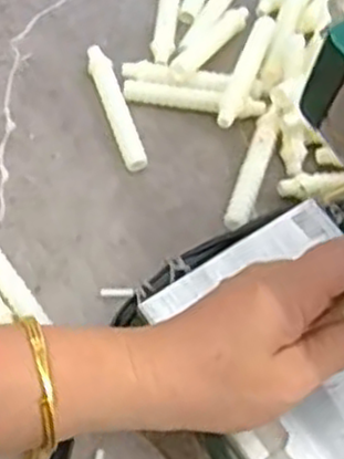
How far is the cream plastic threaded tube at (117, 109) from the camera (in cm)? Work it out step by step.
Opposite edges: (92, 45), (139, 171)
Actual span ≈ 8.8 cm
Apparent span = √((139 − 92)² + (171 − 45)²) = 134 px
Focal length ≈ 780 px
Depth = focal length × actual span / apparent span = 780 × 8.8 / 134 = 51.2 cm
